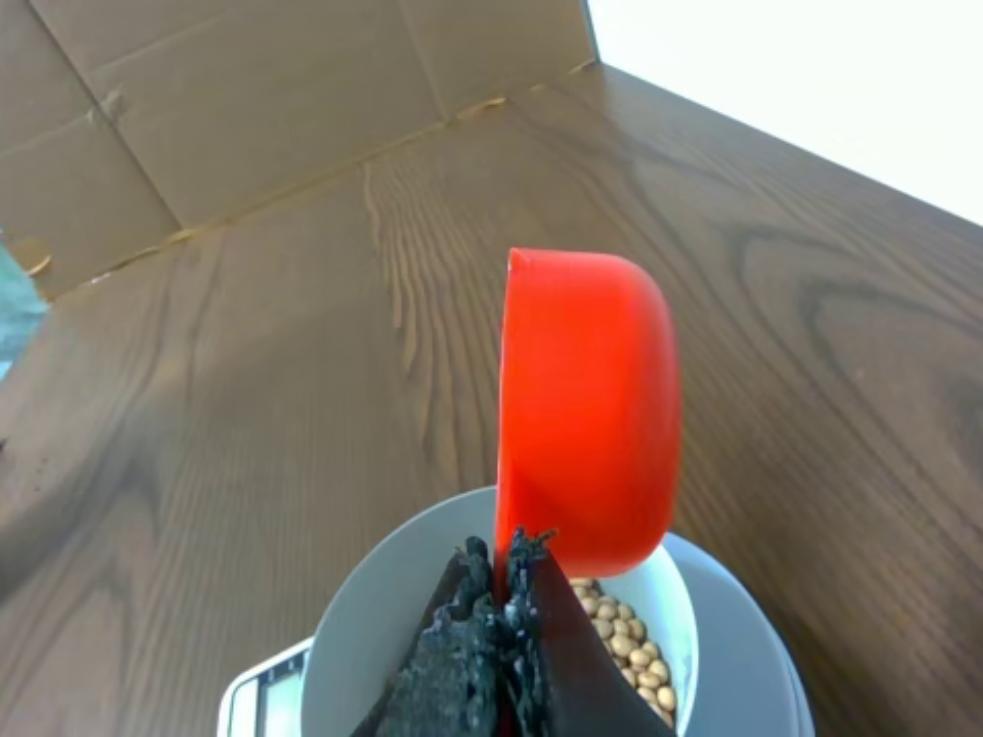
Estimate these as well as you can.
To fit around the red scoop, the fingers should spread 3.0 centimetres.
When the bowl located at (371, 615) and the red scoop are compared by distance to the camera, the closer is the red scoop.
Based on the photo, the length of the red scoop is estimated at 5.7 centimetres.
